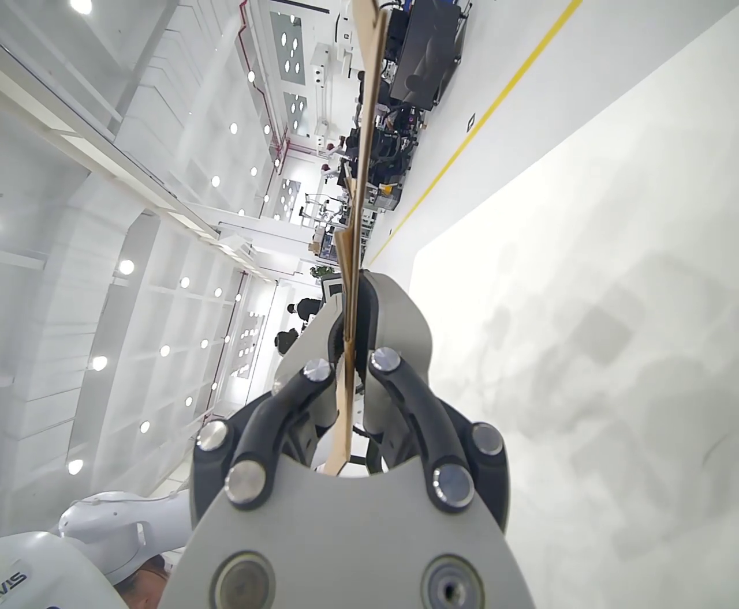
Estimate depth: the spot at <290, 35>.
Answer: 6.11 m
Any idea how far the spot at <193, 288> is from the spot at <63, 410>?
Answer: 3.29 m
In this picture, how far from the camera is the spot at <182, 535>?
Answer: 0.44 m
